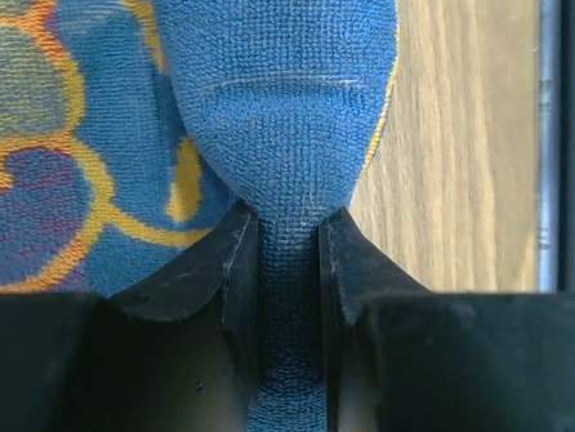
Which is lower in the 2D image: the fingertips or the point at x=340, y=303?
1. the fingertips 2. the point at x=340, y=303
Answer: 2
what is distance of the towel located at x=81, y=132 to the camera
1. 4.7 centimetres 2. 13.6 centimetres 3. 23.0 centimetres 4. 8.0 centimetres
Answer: 2
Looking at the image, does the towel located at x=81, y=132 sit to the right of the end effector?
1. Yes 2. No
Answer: 2
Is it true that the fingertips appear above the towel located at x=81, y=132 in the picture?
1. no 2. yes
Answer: 1
